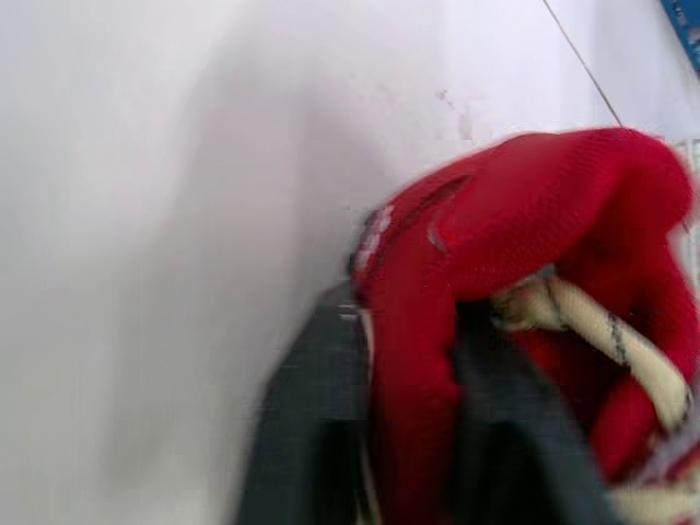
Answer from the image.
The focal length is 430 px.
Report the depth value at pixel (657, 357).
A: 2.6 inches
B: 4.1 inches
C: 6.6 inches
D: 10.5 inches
A

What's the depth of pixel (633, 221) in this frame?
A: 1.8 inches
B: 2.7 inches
B

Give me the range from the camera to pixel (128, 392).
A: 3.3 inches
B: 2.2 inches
A

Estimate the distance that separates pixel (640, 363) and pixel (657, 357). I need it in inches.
0.1 inches

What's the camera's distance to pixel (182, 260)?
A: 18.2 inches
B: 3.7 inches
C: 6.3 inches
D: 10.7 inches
B

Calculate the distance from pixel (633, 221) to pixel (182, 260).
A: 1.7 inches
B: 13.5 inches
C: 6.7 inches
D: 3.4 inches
D

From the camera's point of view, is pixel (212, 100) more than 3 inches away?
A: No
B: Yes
B

